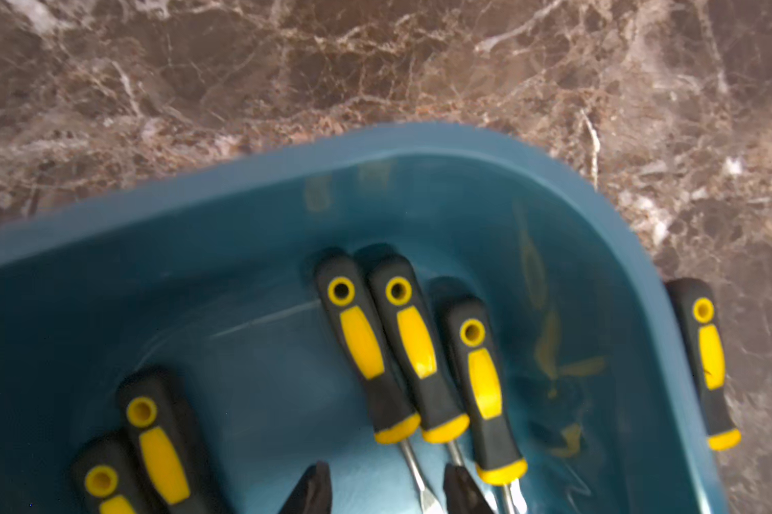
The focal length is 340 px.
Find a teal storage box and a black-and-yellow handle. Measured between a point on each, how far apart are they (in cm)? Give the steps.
Teal storage box: pixel (178, 300), depth: about 11.1 cm
Black-and-yellow handle: pixel (692, 298), depth: about 12.8 cm
Difference across the image: about 18.1 cm
Depth difference = 12.8 - 11.1 = 1.7 cm
Straight-line distance = sqrt(difference across the image^2 + depth difference^2) = sqrt(18.1^2 + 1.7^2) = 18.2 cm
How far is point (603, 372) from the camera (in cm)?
8.3
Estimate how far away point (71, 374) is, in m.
0.098
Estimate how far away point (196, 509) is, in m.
0.106
